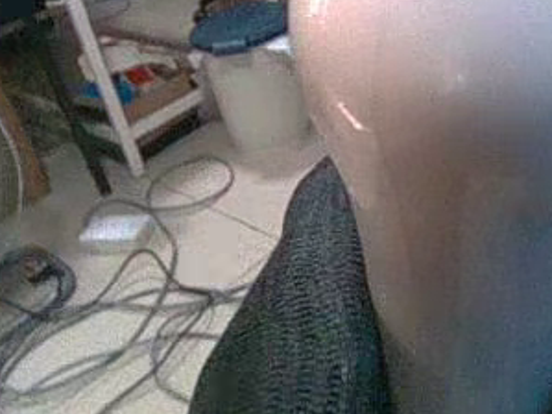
Operator: Camera distance of pixel <85, 311>, in centimeters? Round it. Number only.
Robot: 134
Operator: Depth estimate for pixel <108, 311>, please. Give it in centimeters. Round it. Number only.
Robot: 132
Operator: Distance of pixel <216, 52> from the lens, in centimeters? Round it. Number only.
Robot: 147
